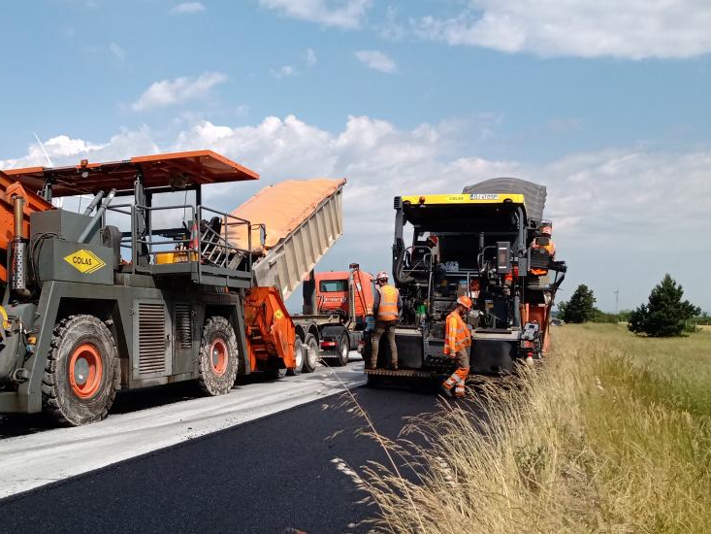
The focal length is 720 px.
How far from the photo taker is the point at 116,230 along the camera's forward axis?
7791 millimetres

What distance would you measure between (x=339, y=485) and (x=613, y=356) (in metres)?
6.87

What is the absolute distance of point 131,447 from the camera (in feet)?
18.7

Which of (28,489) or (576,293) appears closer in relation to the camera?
(28,489)

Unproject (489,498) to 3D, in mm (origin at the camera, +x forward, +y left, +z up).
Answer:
(3023, -550, -956)

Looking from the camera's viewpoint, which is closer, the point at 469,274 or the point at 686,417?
the point at 686,417

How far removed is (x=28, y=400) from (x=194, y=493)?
270 cm

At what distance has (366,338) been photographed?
10.2 m

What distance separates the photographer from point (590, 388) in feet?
22.8

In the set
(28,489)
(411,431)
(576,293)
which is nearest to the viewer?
(28,489)

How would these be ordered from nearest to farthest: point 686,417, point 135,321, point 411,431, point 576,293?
point 686,417 → point 411,431 → point 135,321 → point 576,293

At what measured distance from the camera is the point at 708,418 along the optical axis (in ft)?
17.9

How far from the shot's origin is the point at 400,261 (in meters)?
10.4

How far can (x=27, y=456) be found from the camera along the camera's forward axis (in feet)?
17.3

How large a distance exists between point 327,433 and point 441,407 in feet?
5.77

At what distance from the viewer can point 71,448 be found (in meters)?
5.65

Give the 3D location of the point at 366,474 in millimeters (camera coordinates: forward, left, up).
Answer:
(4818, -68, -1383)

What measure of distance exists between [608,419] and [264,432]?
2.85 m

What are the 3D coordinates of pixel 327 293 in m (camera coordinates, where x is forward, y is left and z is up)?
(17.60, 0.70, -0.65)

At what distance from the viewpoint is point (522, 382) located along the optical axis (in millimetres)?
7626

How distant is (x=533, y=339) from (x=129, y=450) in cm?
537

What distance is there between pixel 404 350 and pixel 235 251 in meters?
2.71

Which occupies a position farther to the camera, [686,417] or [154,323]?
[154,323]
